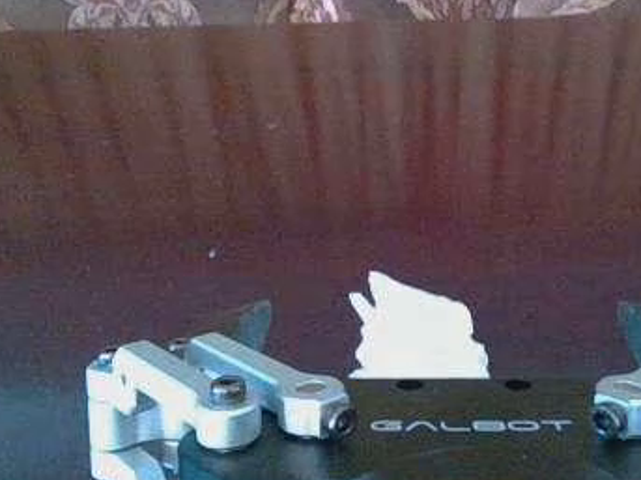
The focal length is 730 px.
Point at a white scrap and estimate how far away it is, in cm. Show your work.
Location: (413, 327)
Edge pixels: (361, 324), (473, 324)
Span in pixels = 473 - 361 = 112 px
Real span ≈ 3.8 cm
Depth = focal length · real span / span in pixels = 730 · 3.8 / 112 = 24.8 cm
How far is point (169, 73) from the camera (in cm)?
41.4
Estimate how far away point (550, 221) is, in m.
0.298
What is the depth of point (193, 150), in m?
0.346
